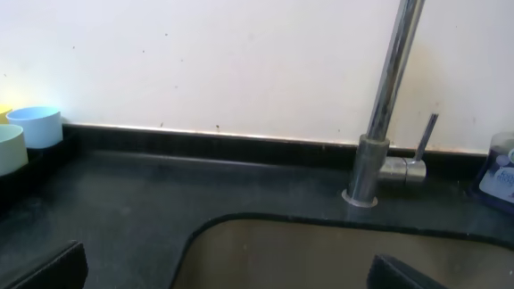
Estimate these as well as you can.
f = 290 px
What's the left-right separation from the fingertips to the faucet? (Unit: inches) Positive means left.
-7.2

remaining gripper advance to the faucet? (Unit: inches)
9.8

